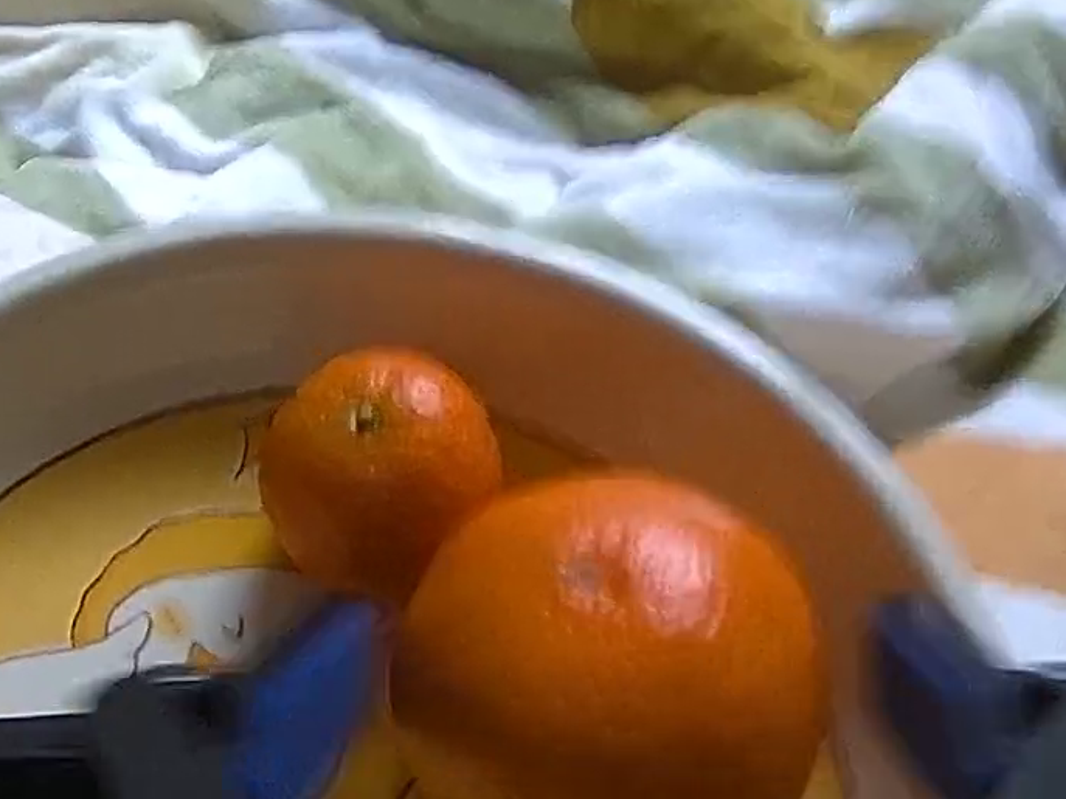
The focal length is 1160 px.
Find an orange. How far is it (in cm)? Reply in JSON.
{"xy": [607, 678], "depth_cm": 11.6}
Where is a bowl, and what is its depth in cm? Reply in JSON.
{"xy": [590, 357], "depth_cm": 18.4}
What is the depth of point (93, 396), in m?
0.180
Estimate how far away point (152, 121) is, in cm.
49.9
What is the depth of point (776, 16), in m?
0.535
